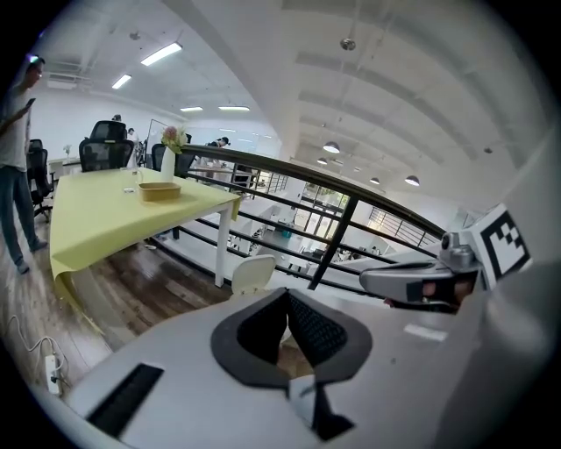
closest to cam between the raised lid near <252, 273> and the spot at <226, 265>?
The raised lid near <252, 273>
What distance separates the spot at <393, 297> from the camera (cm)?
10.6 centimetres
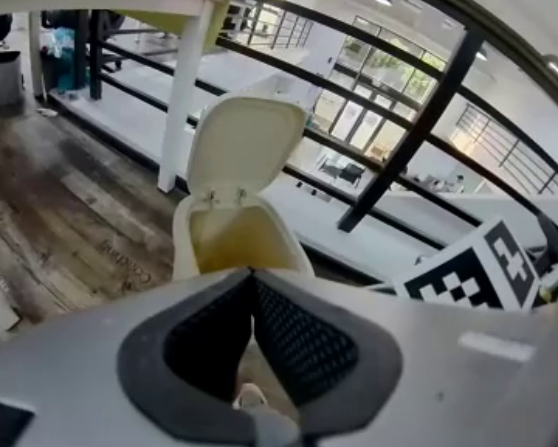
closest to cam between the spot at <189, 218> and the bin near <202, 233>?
The spot at <189, 218>
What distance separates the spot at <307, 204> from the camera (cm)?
104.9 centimetres
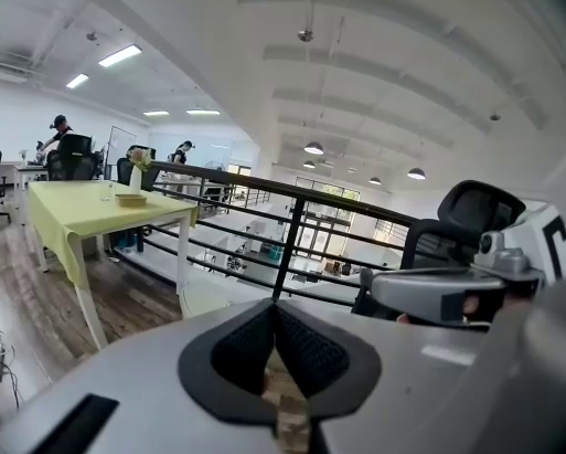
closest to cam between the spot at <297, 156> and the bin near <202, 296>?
The bin near <202, 296>
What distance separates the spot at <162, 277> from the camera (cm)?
119.4 centimetres
